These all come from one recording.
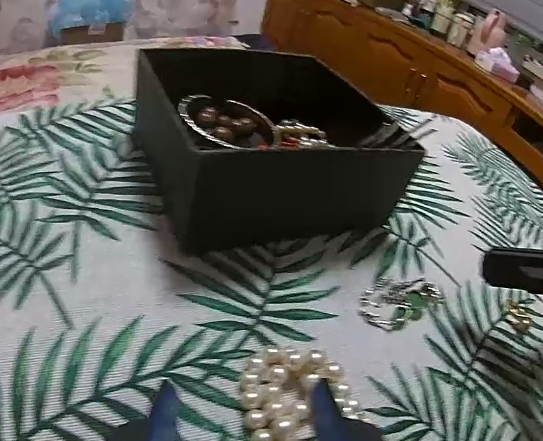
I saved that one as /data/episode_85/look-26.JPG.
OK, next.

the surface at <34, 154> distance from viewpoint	213 mm
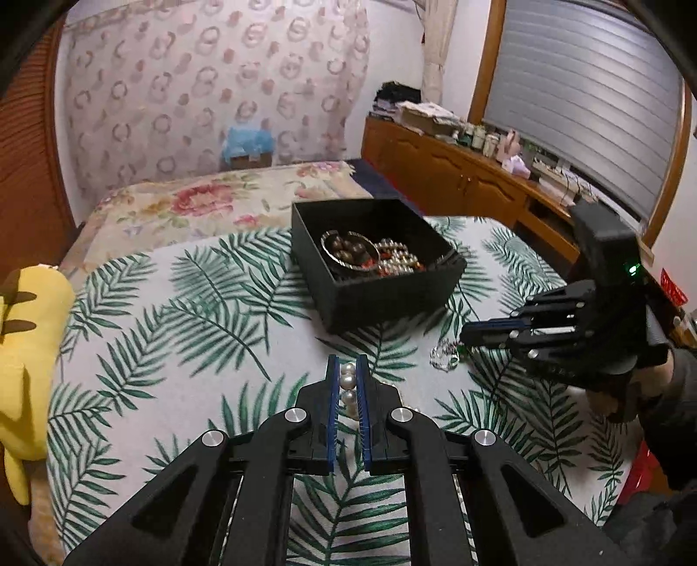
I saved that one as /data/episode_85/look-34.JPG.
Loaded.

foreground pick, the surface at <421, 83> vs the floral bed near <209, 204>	the floral bed near <209, 204>
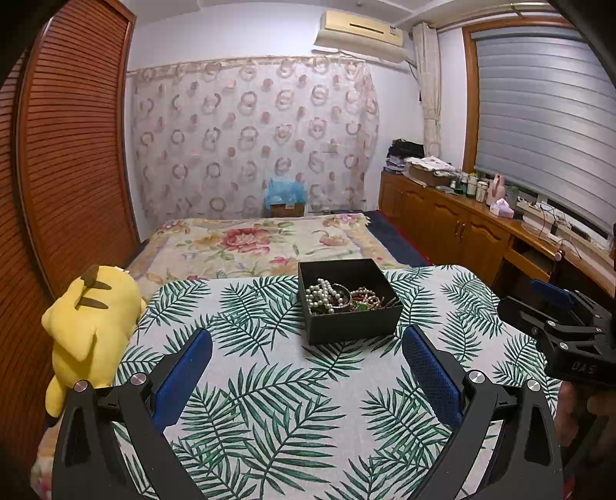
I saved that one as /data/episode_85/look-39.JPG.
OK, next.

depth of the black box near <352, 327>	295 mm
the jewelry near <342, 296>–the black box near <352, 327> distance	80 mm
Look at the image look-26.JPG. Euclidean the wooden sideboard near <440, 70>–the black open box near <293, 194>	1411 mm
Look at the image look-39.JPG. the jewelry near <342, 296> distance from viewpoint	369 mm
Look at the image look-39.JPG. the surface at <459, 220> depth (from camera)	1340 mm
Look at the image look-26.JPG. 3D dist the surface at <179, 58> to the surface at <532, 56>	1795 mm
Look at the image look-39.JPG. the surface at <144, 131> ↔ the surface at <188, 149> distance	500 mm
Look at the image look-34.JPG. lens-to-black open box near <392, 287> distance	199 mm
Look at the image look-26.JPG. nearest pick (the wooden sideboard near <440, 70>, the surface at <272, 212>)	the surface at <272, 212>
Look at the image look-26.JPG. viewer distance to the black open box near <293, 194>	180 mm
